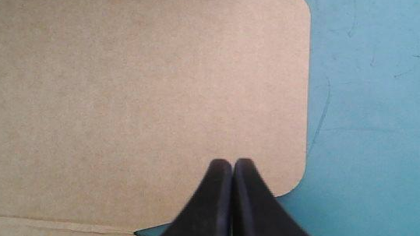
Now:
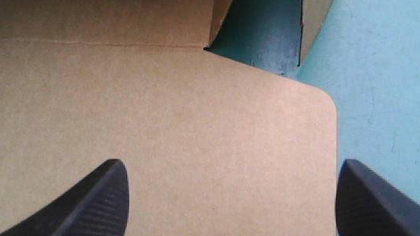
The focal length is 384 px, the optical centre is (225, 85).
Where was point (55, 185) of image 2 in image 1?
[4, 99]
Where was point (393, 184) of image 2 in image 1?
[369, 99]
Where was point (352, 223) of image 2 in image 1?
on the gripper
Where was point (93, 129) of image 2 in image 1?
[45, 38]
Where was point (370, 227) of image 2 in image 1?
on the gripper
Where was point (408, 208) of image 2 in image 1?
on the gripper
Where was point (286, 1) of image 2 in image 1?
out of view
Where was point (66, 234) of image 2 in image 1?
on the gripper
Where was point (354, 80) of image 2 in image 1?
out of view
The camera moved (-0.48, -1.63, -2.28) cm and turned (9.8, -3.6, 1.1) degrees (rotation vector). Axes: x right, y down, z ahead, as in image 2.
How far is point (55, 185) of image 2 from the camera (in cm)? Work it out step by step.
Match in image 1: (4, 99)
Lens distortion: small
With the camera's turn undone = (4, 99) rotated by (-9.8, 3.6, -1.1) degrees = (32, 168)
Disparity in x = 32 - 55 = -23 px
Pixels from centre = 32 - 225 = -193 px
Depth = (focal length * move right - pixels from centre * move ahead) / disparity = (384 * (-0.48) - (-193) * (-2.28)) / (-23) = (-184.32 - 440.04) / (-23) = -624.36 / (-23) = 27.1 cm
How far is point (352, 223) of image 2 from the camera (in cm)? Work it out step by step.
Match in image 1: it moves with the camera, so can't triangulate
Estimated depth ≈ 10.7 cm
